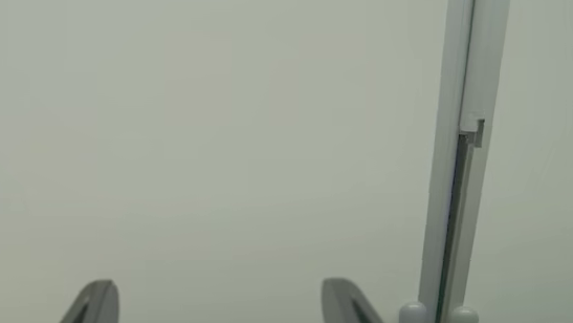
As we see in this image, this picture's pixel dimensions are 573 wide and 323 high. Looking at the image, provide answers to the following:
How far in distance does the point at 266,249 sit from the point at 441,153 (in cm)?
27.4

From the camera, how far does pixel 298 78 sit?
2.310 feet

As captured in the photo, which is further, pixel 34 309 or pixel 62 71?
pixel 34 309

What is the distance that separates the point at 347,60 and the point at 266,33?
4.30 inches

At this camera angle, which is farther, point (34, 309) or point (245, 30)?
point (34, 309)

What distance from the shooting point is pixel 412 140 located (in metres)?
0.724

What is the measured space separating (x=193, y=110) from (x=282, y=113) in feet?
0.393

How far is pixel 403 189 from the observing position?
737 millimetres

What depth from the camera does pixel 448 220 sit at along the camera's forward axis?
75.2 cm

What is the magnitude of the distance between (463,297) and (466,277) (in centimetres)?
3.2

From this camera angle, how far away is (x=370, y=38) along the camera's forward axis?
69.9 centimetres

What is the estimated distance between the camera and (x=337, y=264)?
0.752m

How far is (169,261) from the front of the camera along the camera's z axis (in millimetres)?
746

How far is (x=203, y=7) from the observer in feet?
2.247

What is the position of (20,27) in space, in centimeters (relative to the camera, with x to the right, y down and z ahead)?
(-34.9, -17.7, 68.0)

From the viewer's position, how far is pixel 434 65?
70.7cm

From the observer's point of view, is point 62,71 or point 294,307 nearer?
point 62,71

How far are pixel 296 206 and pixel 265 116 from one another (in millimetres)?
132

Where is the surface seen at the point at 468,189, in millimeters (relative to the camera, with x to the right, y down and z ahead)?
(248, 40, 729)

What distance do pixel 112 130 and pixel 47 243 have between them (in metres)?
0.206

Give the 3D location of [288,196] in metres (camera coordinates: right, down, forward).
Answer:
(0.004, 0.051, 0.733)
